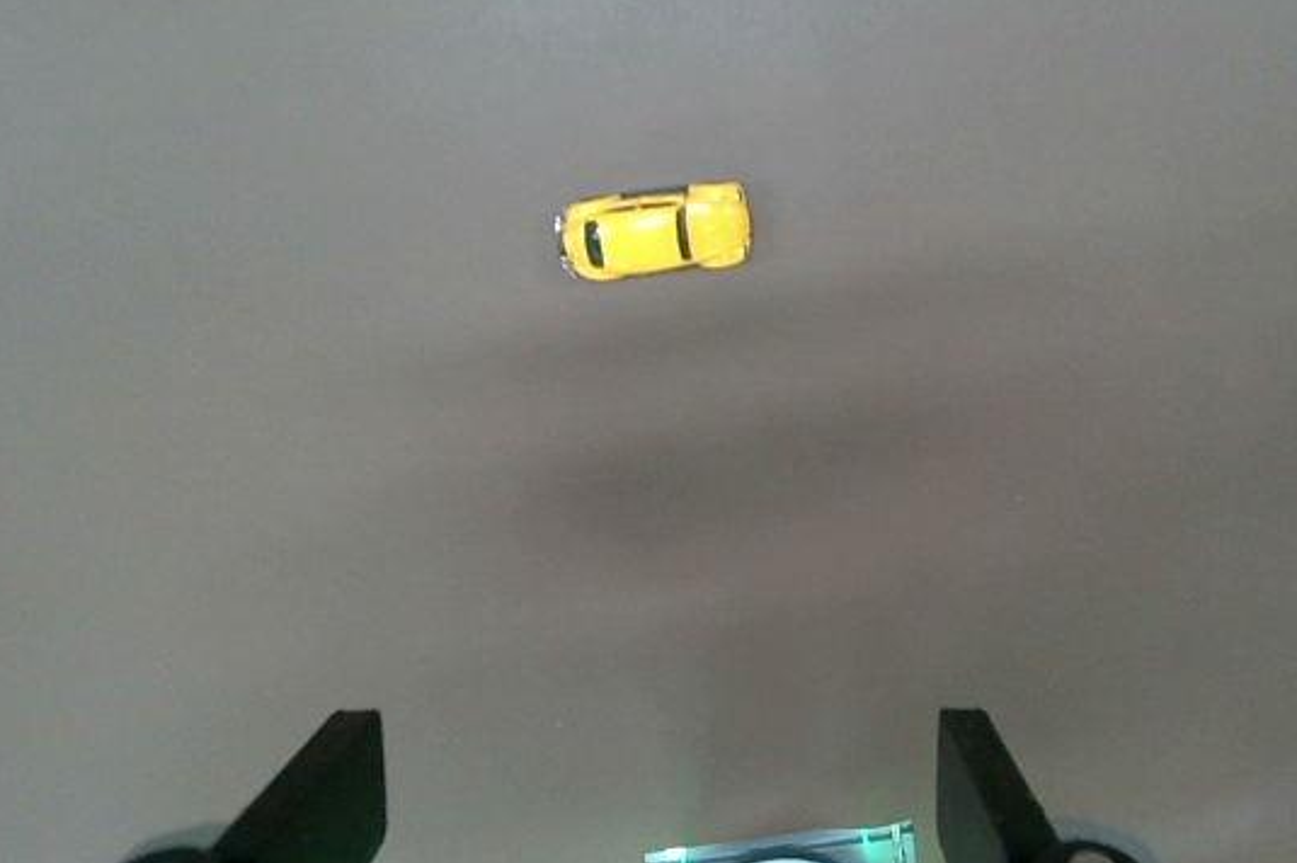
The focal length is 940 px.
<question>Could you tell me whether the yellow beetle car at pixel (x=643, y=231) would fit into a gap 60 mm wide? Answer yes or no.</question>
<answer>yes</answer>
